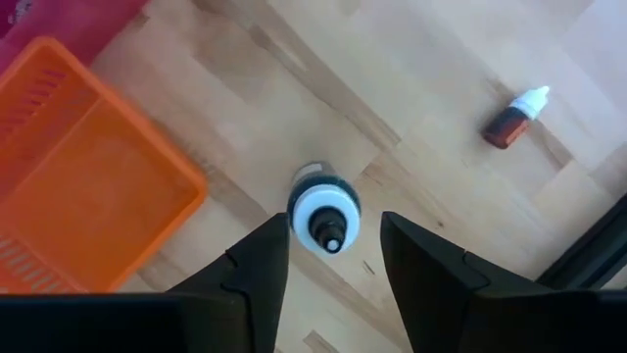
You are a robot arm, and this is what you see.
To line the brown dropper bottle located at [514, 117] up horizontally with the white cap located at [324, 208] in the image, which way should it not slide, left or right? right
If a function returns true when its first argument is farther from the camera, does `check(the brown dropper bottle located at [514, 117], the white cap located at [324, 208])` return true? yes
If a laser pointer's dot moved from the white cap located at [324, 208] to the brown dropper bottle located at [514, 117] on a screen displaying this picture, would it travel left or right? right
